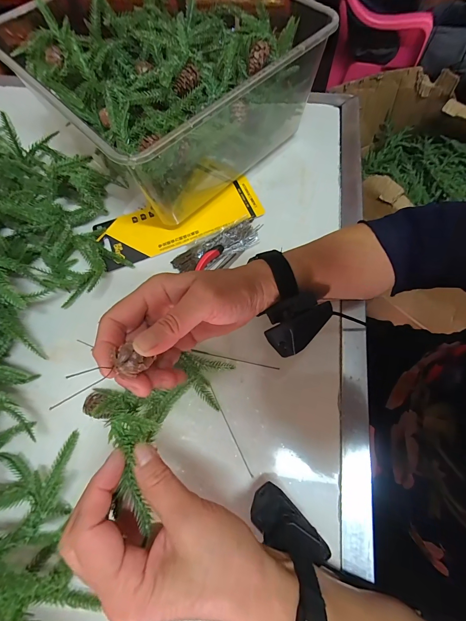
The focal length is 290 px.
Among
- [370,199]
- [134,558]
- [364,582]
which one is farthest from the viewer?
[370,199]

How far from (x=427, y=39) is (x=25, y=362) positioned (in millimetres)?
1492

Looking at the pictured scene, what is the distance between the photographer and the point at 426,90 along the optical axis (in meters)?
0.882

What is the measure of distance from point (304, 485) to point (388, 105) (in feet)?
3.808

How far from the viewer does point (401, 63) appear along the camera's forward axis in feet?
3.491

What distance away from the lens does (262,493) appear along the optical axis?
0.264 metres

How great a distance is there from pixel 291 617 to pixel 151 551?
9.4cm

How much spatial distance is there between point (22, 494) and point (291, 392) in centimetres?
27.5

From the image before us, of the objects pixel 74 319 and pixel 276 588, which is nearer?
pixel 276 588

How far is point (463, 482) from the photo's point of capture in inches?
11.20

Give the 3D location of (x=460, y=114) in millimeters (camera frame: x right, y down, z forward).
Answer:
(685, -593, 821)

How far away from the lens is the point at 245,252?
37.5 centimetres

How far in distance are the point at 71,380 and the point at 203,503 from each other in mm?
219

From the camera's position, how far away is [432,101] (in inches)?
35.82

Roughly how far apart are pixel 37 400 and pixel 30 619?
7.19 inches

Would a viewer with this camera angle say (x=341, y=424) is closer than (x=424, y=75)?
Yes

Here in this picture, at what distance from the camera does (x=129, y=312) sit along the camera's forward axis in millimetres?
215

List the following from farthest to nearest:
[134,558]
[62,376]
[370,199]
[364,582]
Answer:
1. [370,199]
2. [62,376]
3. [364,582]
4. [134,558]

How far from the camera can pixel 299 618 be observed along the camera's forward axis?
18.9cm

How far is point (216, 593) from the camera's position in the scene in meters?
0.173

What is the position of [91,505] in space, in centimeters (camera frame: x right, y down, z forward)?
(-8.0, 11.1, 17.9)

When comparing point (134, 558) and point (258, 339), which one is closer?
point (134, 558)

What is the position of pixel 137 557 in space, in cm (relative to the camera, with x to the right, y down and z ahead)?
(-5.3, 13.8, 17.6)
